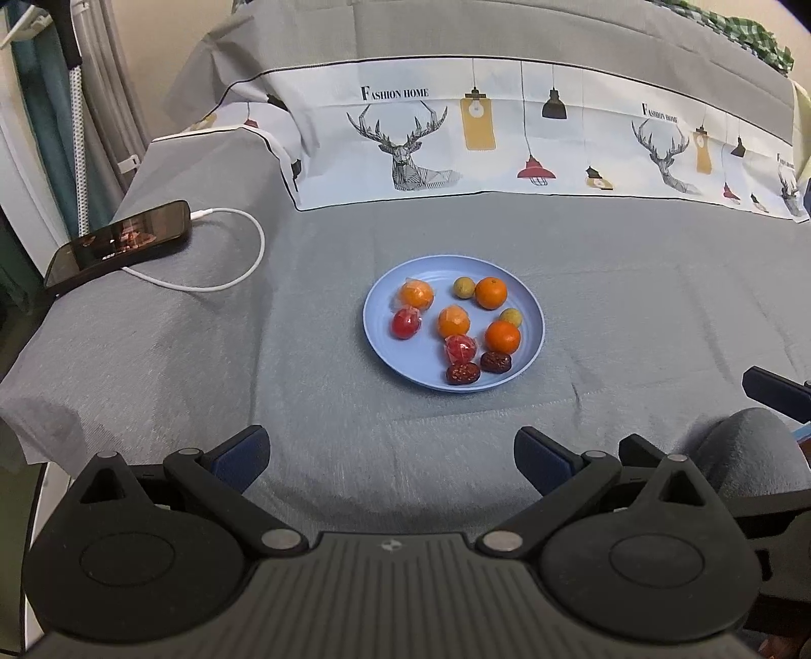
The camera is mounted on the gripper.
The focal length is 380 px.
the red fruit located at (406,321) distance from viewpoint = 40.1cm
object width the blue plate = 20.2cm
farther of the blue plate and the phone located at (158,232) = The blue plate
